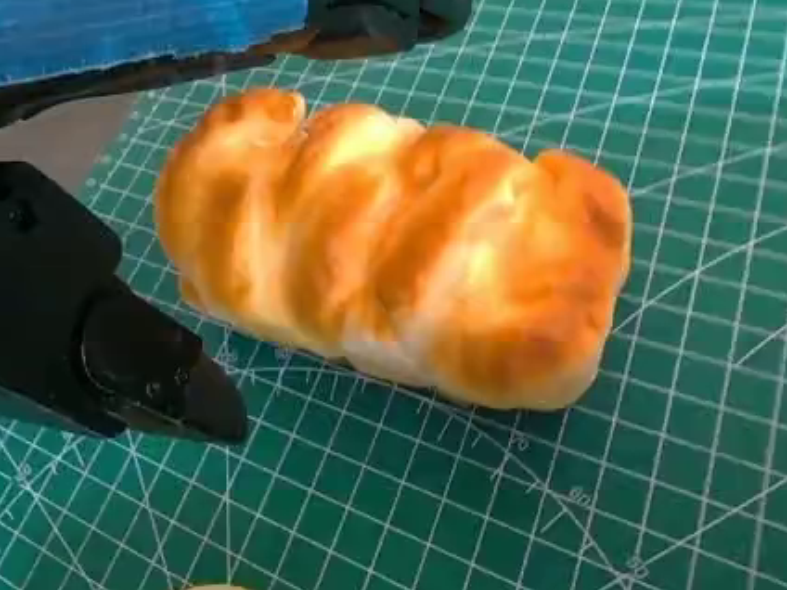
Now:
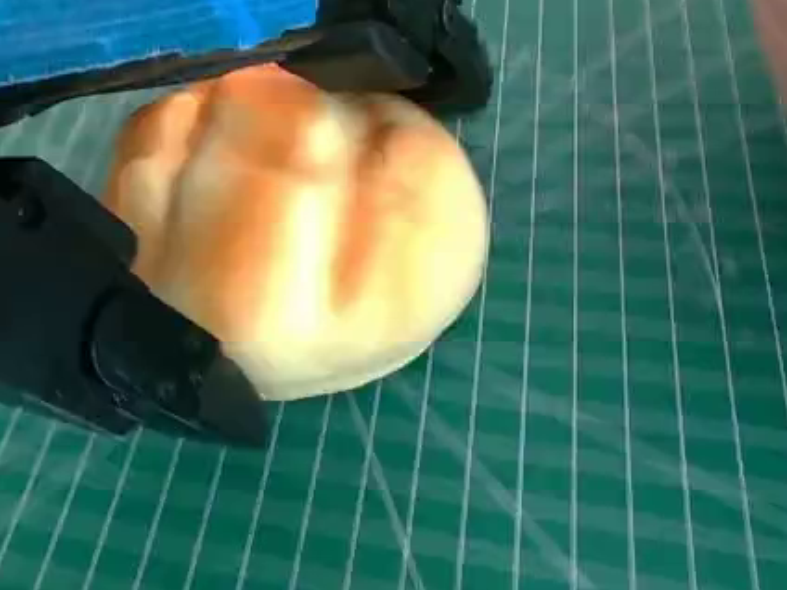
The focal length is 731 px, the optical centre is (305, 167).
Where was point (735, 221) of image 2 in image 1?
out of view
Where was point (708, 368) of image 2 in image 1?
out of view
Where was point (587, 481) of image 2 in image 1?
out of view
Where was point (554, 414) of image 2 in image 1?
out of view
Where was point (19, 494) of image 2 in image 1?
out of view
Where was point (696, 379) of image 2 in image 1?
out of view
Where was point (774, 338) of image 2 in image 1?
out of view
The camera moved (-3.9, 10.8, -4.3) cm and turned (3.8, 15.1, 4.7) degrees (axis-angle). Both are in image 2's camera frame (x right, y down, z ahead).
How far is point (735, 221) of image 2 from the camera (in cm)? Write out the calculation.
Same point in image 1: out of view, so can't triangulate
Depth ≈ 15.8 cm
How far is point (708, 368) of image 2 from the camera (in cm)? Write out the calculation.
Same point in image 1: out of view, so can't triangulate
Depth ≈ 14.0 cm
